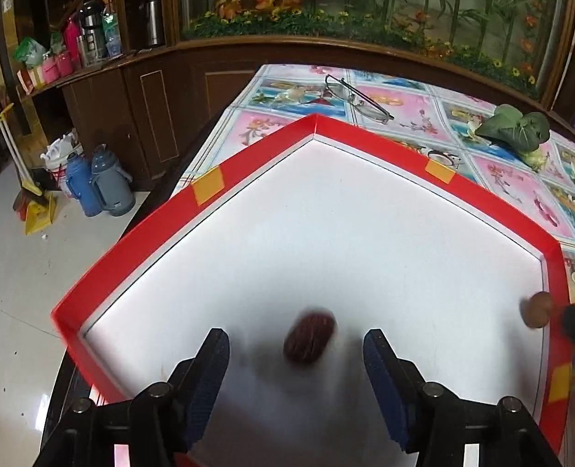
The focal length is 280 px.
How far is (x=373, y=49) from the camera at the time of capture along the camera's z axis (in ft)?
2.890

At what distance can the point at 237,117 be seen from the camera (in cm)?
27.9

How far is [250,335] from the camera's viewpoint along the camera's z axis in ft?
0.413

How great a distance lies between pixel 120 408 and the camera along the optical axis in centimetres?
6.3

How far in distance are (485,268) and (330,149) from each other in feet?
0.526

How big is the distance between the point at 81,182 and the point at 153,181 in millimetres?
381

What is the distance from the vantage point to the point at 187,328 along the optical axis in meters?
0.126

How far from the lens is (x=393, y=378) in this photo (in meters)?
0.077

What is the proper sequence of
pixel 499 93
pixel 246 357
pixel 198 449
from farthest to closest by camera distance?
pixel 499 93 → pixel 246 357 → pixel 198 449

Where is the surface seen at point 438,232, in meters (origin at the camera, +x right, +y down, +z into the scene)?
(0.106, -0.002, 0.180)

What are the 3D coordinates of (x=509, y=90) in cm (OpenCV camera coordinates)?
(95.8, -66.7, 84.1)

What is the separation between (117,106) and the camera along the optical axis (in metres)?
0.978

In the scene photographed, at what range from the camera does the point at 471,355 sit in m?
0.119

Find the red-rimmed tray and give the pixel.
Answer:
[207, 186]

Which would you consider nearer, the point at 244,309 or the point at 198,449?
the point at 198,449

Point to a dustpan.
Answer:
(37, 216)

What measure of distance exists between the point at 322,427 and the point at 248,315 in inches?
2.49

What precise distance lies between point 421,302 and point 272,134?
0.153 meters

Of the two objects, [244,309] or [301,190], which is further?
[301,190]

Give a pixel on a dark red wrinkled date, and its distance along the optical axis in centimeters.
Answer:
[309, 338], 12.6 centimeters
